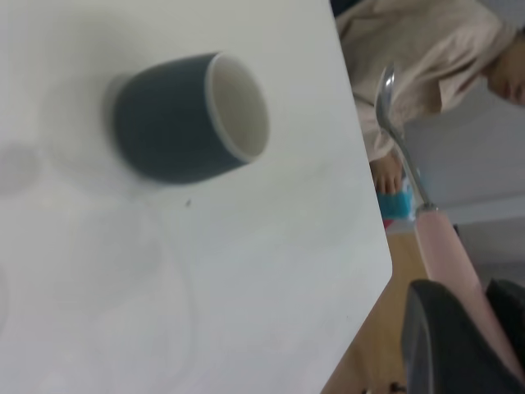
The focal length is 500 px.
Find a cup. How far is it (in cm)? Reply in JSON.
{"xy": [190, 116], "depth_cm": 32.8}
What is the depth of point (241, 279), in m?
0.474
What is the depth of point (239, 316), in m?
0.462
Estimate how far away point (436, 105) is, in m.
1.234
